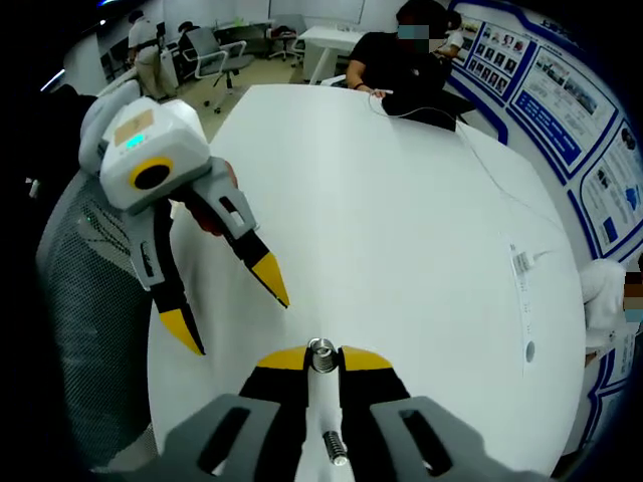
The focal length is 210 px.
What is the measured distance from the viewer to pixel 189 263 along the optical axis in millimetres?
219

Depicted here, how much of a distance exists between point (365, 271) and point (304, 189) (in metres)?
0.14

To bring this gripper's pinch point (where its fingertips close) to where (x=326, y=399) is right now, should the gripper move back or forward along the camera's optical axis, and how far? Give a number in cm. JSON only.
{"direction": "forward", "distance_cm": 5.1}

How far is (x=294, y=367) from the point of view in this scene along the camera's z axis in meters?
0.08

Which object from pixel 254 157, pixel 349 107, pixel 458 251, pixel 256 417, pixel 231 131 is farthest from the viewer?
pixel 349 107

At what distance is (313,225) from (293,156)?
134 mm

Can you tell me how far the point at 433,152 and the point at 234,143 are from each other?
396mm

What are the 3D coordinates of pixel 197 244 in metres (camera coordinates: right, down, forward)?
(-0.159, -0.005, 0.231)

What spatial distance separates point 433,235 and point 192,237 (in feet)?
1.08

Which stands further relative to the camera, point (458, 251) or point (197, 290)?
point (458, 251)

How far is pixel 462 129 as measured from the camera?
0.48 m

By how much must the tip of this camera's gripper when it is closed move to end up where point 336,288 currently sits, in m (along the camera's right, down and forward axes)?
(0.008, -0.018, 0.105)

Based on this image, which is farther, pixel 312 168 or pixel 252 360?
pixel 312 168

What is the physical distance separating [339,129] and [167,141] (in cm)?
35.5

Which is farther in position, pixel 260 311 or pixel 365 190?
pixel 365 190

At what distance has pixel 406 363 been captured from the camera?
0.659 feet

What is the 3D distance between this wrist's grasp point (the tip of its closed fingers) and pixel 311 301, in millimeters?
97

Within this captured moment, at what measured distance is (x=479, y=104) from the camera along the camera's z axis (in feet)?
5.46

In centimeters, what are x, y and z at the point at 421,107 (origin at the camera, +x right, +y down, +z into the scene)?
(24.0, -35.1, 40.3)

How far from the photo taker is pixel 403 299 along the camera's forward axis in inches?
9.17

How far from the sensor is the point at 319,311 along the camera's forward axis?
21.7 centimetres

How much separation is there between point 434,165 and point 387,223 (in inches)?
7.97

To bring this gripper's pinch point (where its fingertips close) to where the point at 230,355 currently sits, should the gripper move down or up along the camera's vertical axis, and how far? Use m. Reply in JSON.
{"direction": "down", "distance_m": 0.049}

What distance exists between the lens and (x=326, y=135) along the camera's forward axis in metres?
0.35

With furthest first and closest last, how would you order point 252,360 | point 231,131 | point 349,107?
point 349,107
point 231,131
point 252,360

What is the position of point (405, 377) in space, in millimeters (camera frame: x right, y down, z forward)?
(90, 143, 193)

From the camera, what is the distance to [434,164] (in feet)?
1.17
